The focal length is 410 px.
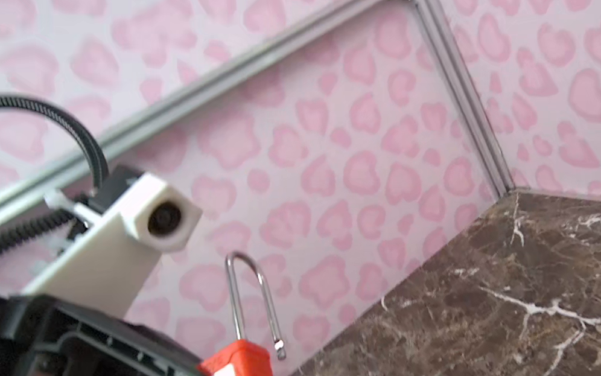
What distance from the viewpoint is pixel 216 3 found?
653mm

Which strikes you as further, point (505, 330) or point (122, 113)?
point (122, 113)

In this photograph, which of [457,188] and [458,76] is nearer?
[458,76]

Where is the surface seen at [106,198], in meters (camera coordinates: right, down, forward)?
(-0.099, 0.007, 0.251)

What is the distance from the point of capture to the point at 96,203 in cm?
25.3

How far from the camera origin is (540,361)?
13.38 inches

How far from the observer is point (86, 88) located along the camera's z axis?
63.5 centimetres

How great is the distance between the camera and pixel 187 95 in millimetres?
619

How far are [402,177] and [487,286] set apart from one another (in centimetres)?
27.2

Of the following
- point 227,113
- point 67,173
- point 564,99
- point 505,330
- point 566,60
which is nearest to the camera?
point 505,330

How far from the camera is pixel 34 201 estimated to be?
1.979 ft

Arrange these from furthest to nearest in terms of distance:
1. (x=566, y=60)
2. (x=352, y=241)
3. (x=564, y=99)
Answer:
(x=352, y=241) → (x=564, y=99) → (x=566, y=60)

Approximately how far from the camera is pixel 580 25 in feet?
1.447

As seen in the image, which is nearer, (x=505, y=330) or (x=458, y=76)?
(x=505, y=330)

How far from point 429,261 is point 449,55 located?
0.334 meters

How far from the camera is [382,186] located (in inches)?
27.88

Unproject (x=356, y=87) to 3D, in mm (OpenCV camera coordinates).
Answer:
(100, -156, 691)

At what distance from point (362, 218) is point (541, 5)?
0.405 meters

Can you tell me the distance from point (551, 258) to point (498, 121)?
29.5cm

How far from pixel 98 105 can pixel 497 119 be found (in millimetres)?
608

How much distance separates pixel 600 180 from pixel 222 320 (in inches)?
24.09

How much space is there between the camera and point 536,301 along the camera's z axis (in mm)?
408

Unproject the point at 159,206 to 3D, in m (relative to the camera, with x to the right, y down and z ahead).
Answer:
(-0.073, 0.011, 0.247)
